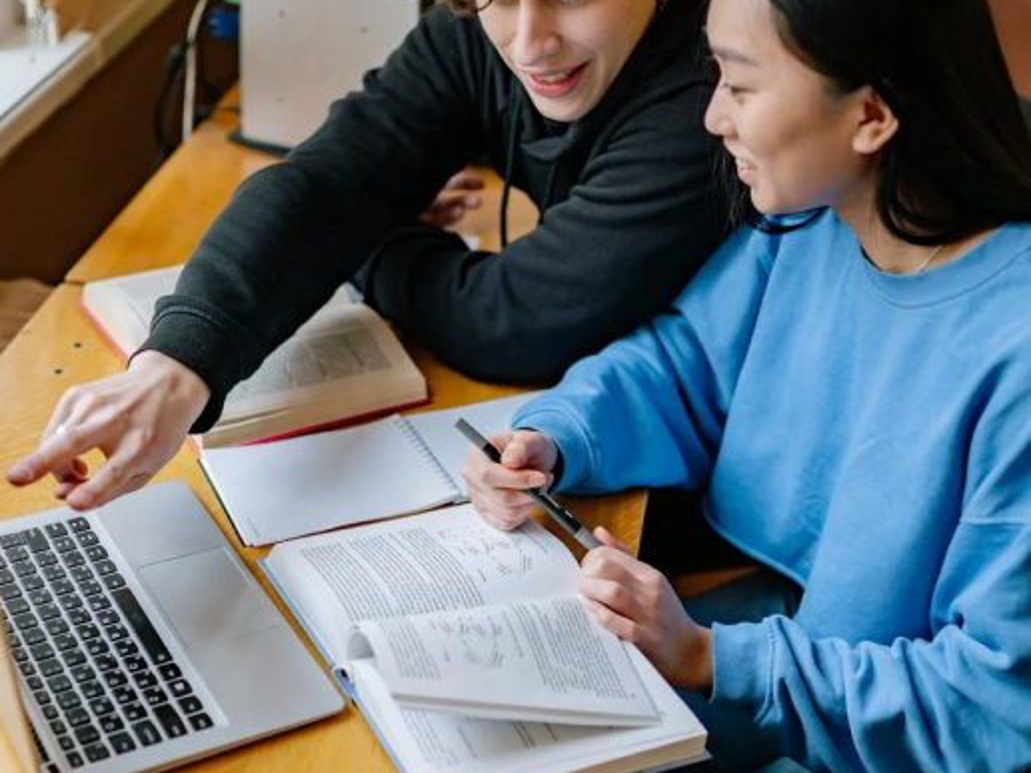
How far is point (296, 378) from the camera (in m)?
1.33
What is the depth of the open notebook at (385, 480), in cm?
119.6
